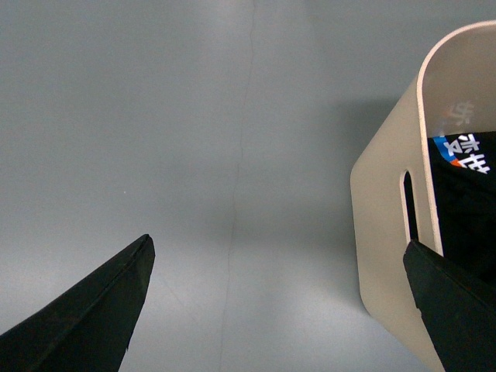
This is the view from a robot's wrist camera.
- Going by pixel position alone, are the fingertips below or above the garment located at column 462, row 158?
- In the camera image, the fingertips are below the garment located at column 462, row 158.
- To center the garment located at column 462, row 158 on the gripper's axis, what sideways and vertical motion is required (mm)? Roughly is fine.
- Go 237 mm to the right and 77 mm down.
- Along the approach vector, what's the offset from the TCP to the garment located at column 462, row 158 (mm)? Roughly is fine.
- The garment located at column 462, row 158: 245 mm.
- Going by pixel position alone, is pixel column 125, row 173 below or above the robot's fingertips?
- In the image, pixel column 125, row 173 is above the robot's fingertips.
